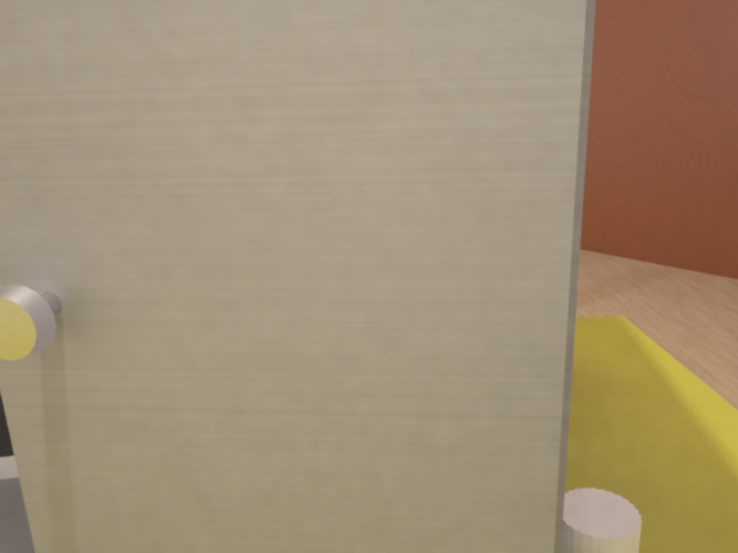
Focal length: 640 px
[INFO] distance from camera to the cap @ (599,523) (centimeters): 31.2
[INFO] camera range to point (487,311) (centimeters): 23.7
[INFO] point (471,142) camera range (centimeters): 22.0
[INFO] excess range of point (596,521) relative to point (560,106) (centimeters): 9.9
[INFO] measured depth of point (104,426) (centimeters): 26.9
[INFO] point (35,337) depth estimate (centimeters): 22.8
